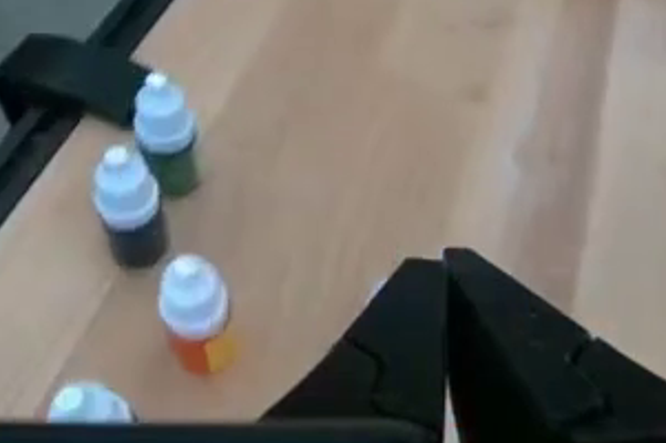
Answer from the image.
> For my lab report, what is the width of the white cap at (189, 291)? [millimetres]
17 millimetres
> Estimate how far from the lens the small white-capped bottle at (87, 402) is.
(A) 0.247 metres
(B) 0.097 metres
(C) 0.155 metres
(C)
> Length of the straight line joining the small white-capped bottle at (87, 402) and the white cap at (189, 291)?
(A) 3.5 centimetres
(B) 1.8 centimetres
(A)
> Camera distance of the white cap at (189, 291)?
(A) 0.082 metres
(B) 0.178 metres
(B)
